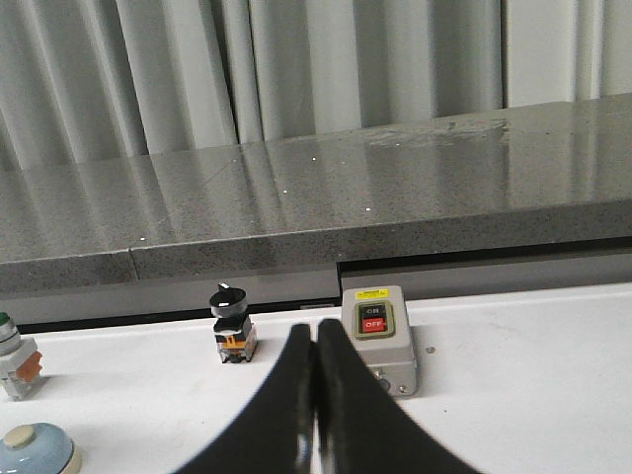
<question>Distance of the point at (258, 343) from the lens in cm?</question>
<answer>49 centimetres</answer>
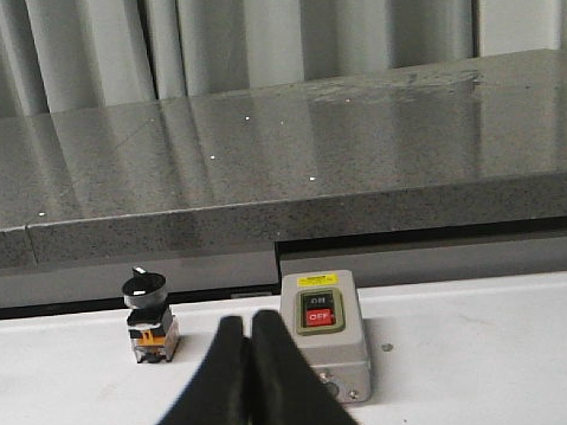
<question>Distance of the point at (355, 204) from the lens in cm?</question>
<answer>50 centimetres</answer>
